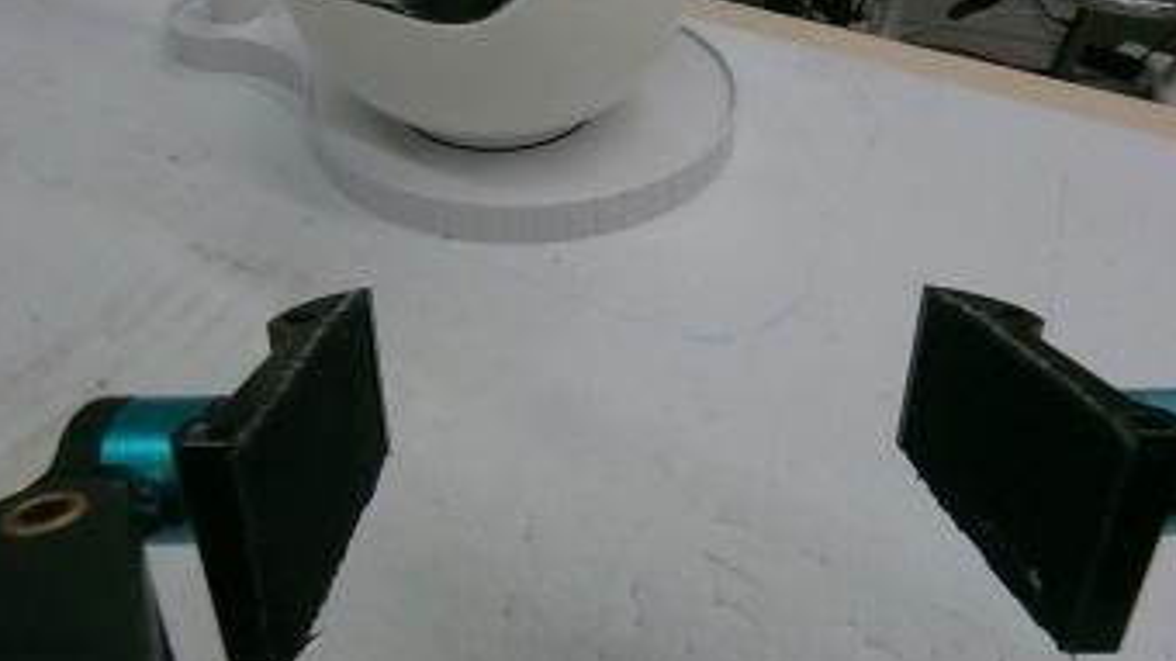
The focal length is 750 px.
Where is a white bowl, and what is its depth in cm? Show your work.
Pixel: (496, 81)
Endpoints: (317, 58), (659, 53)
Span in pixels = sqrt((659 - 317)^2 + (58 - 53)^2) = 342 px
Actual span: about 10.7 cm
Distance = focal length * actual span / span in pixels = 750 * 10.7 / 342 = 23.5 cm
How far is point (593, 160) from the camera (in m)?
0.257
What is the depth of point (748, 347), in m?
0.218
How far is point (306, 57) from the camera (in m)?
0.303
